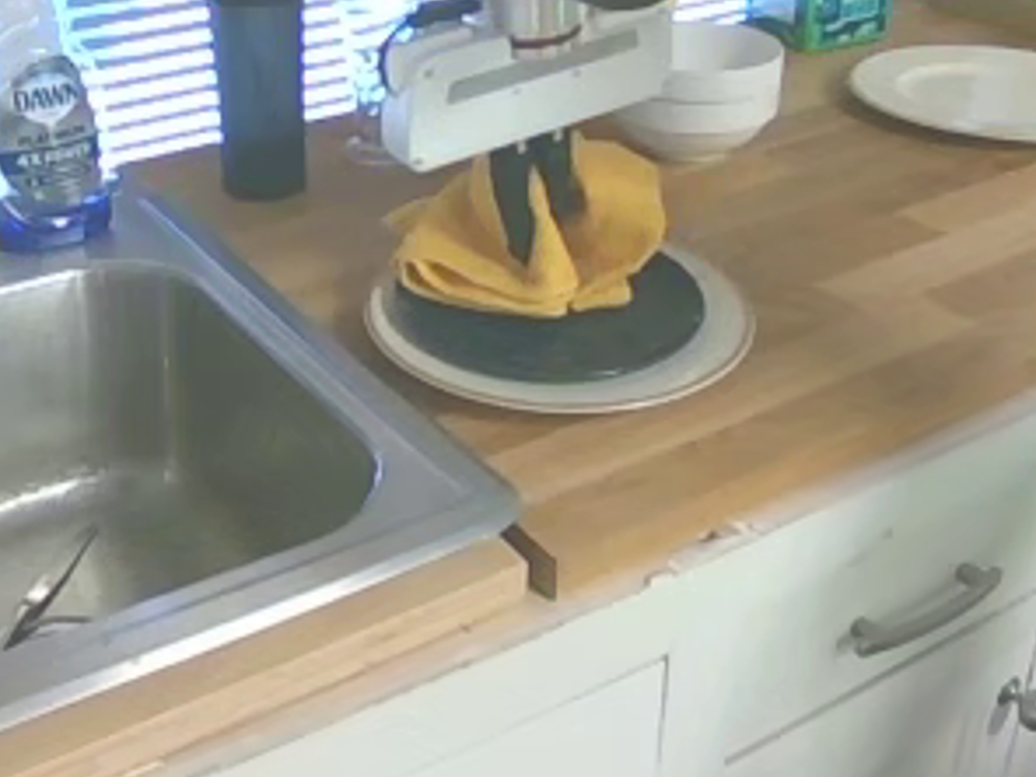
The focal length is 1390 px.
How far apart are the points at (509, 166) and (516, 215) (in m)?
0.042
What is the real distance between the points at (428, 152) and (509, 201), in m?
0.101
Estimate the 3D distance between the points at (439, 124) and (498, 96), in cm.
4.3
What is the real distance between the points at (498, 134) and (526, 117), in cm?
2.1
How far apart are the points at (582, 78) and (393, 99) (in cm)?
12.8
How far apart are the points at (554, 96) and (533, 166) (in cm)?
5.1
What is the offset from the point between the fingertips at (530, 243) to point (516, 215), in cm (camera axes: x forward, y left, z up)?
-1.9, 1.2, 1.9
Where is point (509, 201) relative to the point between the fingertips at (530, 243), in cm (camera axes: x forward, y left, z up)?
-1.9, 1.7, 2.8
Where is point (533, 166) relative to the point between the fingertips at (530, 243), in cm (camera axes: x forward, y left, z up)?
-4.3, 0.4, 5.0
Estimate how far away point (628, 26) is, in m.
0.873
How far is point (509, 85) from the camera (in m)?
0.846
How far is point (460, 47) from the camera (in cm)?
81.7
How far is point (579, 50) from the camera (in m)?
0.863
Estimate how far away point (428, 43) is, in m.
0.816
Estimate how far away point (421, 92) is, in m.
0.817
